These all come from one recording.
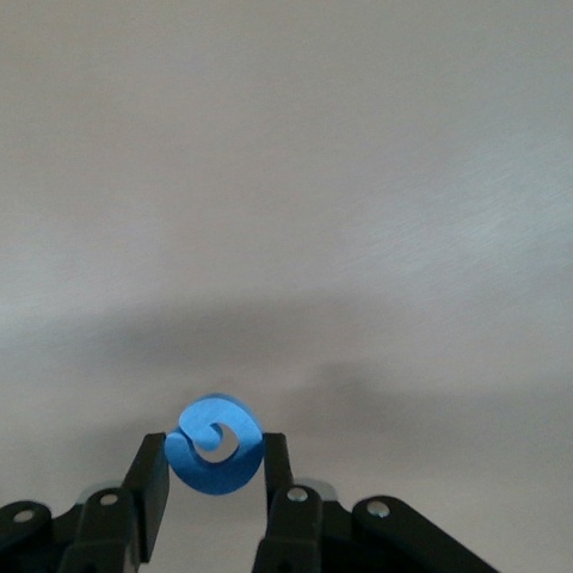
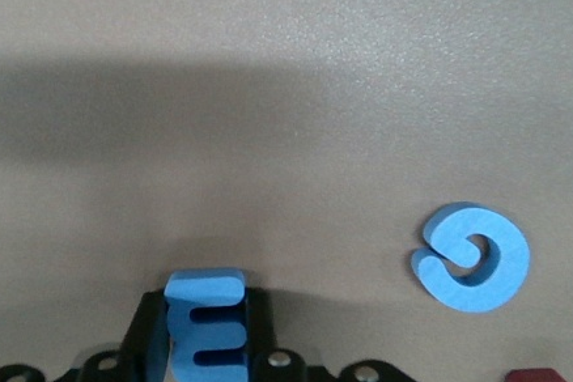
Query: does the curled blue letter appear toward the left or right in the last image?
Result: right
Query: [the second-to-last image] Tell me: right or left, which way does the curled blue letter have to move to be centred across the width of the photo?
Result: right
